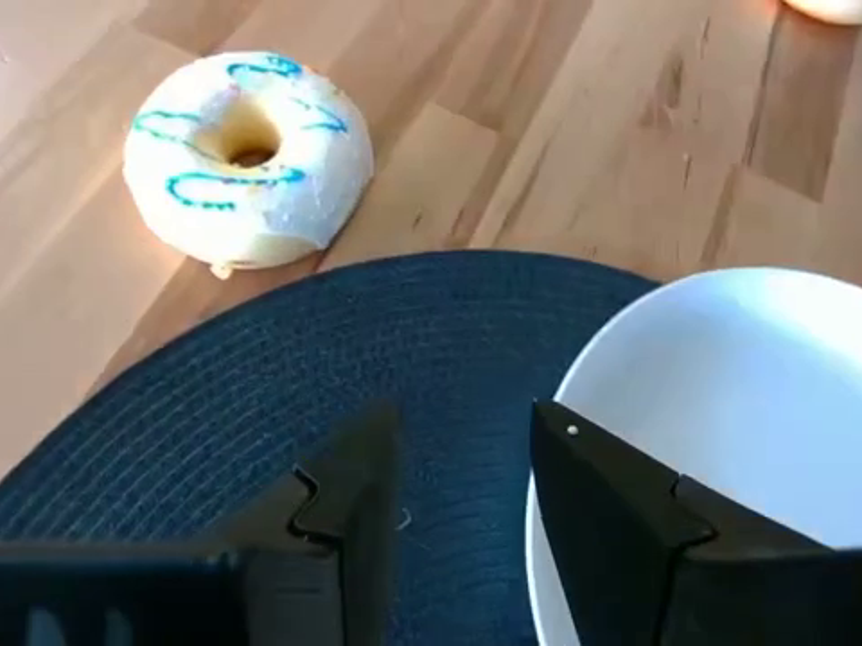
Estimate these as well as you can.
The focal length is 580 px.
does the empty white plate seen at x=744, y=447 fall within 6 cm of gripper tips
no
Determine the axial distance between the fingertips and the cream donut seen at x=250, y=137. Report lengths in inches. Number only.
4.9
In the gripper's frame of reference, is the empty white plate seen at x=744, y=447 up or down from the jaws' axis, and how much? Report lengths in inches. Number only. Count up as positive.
-2.2
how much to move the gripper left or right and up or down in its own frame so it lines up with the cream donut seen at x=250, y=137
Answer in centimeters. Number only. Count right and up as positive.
-7.4, 4.9
